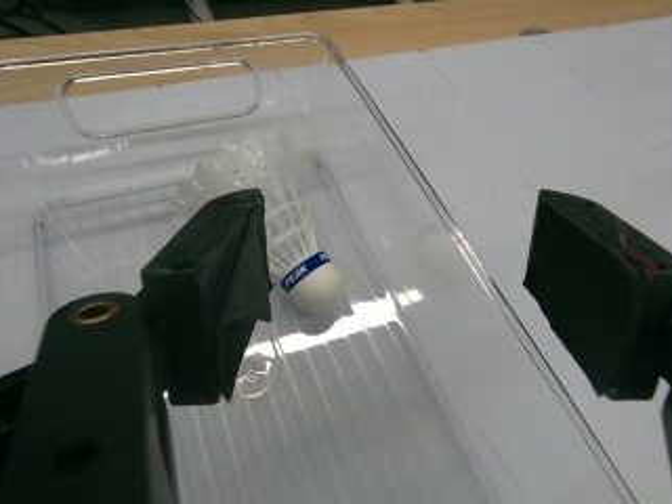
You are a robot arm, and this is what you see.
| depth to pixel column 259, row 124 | 11.6 inches |
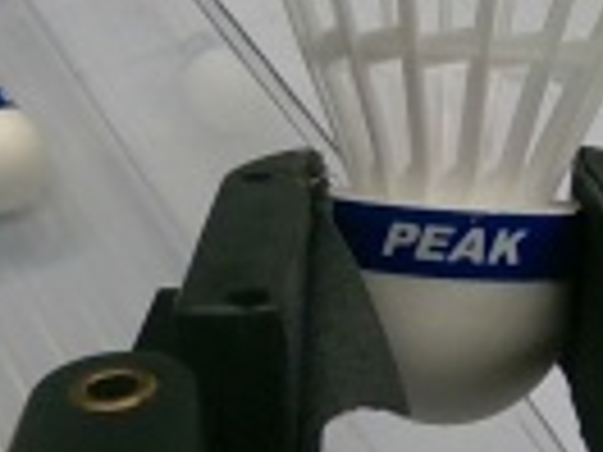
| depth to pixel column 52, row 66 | 11.0 inches |
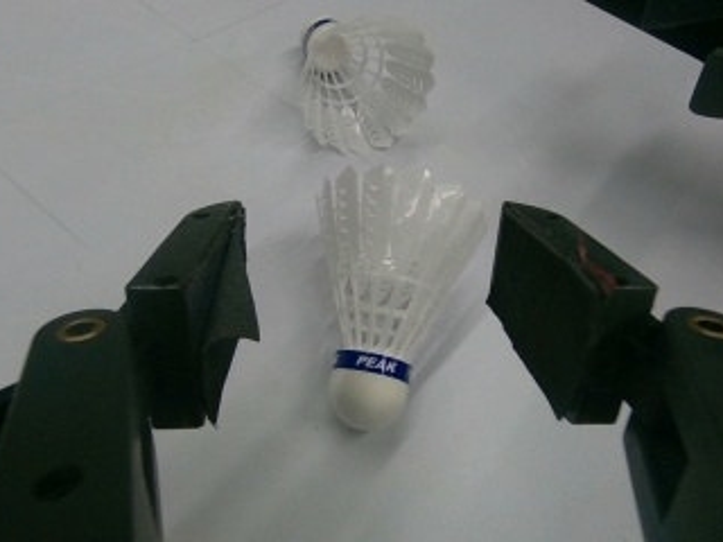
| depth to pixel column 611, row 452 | 7.2 inches |
